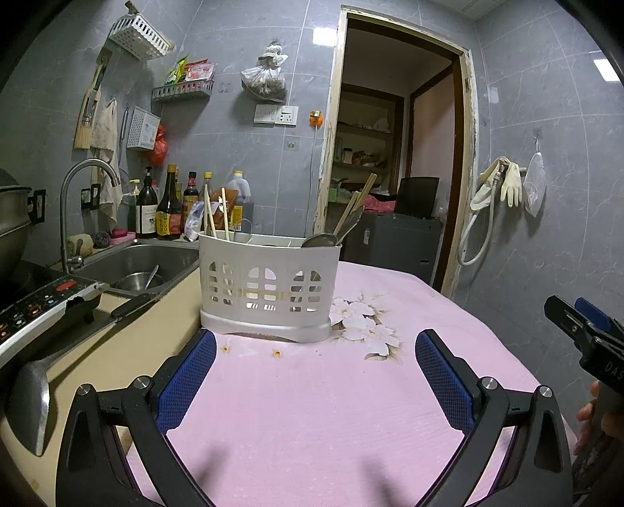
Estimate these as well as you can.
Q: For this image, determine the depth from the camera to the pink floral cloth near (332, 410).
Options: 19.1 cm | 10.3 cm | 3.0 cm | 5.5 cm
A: 19.1 cm
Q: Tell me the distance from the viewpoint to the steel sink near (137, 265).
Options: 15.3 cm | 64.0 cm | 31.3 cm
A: 64.0 cm
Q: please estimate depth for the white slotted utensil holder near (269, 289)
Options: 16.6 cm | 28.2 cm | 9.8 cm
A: 28.2 cm
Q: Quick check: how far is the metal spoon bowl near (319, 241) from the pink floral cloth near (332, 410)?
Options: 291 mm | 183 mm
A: 183 mm
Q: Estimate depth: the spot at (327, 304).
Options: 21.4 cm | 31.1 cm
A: 31.1 cm
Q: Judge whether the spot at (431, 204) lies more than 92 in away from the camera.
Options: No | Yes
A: No
